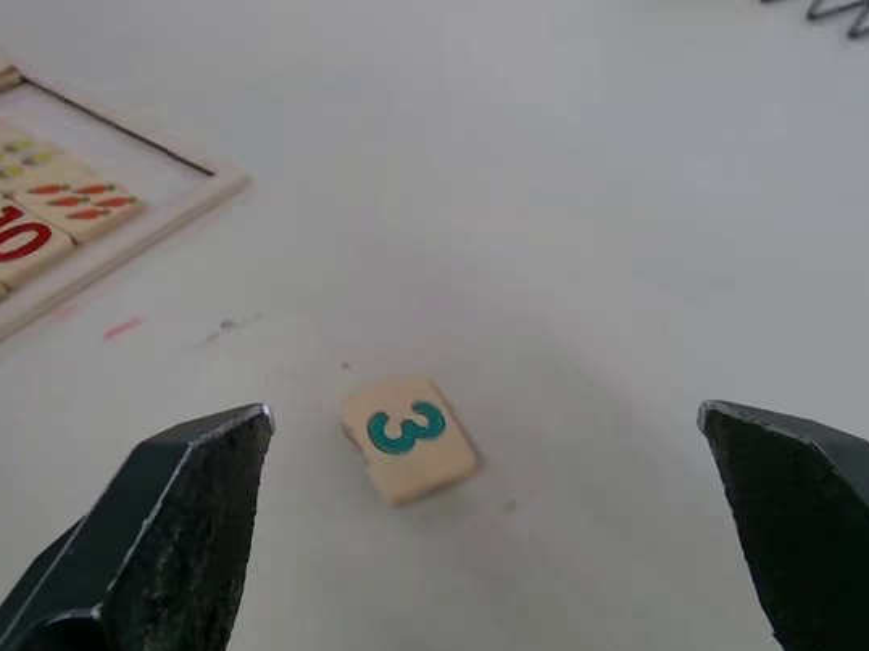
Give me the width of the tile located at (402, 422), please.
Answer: It measures about 0.027 m.
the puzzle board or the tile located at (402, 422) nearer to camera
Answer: Looks like the tile.
